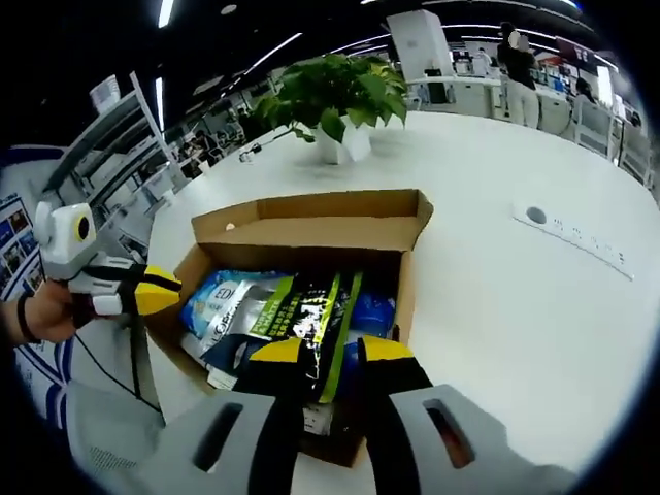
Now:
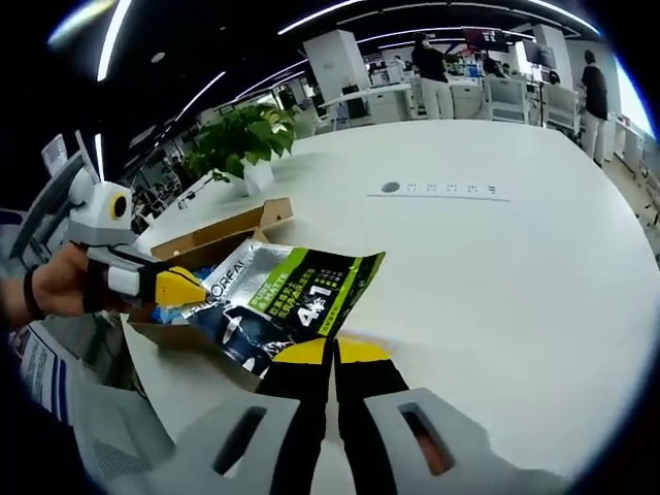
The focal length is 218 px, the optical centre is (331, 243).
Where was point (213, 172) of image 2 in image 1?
[293, 126]
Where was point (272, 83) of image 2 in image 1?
[351, 51]
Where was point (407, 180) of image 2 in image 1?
[552, 213]
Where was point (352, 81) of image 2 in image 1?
[435, 65]
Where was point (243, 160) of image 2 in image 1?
[345, 118]
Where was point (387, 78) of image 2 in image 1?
[471, 70]
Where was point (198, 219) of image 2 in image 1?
[265, 178]
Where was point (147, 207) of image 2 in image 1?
[205, 153]
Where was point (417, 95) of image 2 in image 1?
[504, 94]
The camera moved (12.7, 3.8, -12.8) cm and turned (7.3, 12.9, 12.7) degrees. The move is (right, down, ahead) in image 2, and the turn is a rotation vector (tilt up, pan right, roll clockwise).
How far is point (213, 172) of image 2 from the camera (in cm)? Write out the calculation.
Match in image 1: (293, 126)
Lens distortion: too large to triangulate
Depth by eye ≈ 60.4 cm
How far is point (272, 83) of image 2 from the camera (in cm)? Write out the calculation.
Match in image 1: (351, 51)
Lens distortion: too large to triangulate
Depth by eye ≈ 467.4 cm
